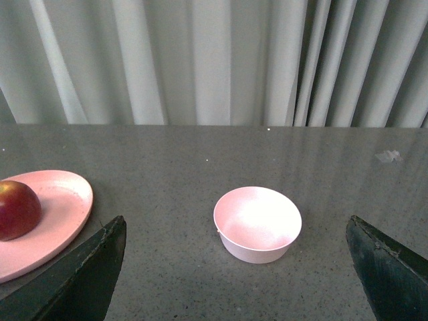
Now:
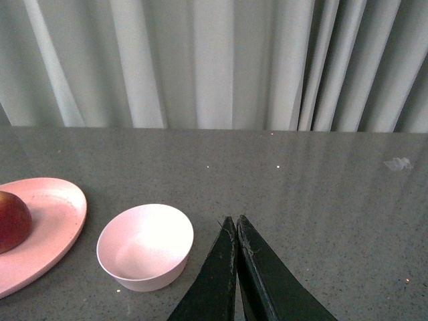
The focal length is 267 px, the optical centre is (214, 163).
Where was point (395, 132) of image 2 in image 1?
[387, 127]
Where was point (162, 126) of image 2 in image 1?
[162, 122]
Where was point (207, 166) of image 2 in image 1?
[206, 160]
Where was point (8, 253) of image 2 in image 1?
[19, 238]
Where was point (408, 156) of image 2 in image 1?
[398, 149]
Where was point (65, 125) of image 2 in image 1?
[69, 122]
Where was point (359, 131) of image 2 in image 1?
[352, 126]
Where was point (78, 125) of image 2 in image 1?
[82, 122]
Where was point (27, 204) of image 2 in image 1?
[37, 194]
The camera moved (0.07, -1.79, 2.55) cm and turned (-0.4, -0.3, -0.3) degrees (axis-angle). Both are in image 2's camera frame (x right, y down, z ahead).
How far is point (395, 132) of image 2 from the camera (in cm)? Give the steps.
Match in image 1: (387, 127)
Lens distortion: small
With the camera's turn undone = (387, 127) rotated by (0.4, 0.3, 0.3) degrees = (389, 126)
Shift in x = 389 - 395 = -6 px, too small to triangulate
Depth ≈ 70.0 cm
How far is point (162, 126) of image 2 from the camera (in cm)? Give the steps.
Match in image 1: (162, 122)
Lens distortion: small
With the camera's turn undone = (162, 122) rotated by (0.4, 0.3, 0.3) degrees = (164, 120)
Shift in y = 120 - 126 = -6 px, too small to triangulate
Depth ≈ 70.8 cm
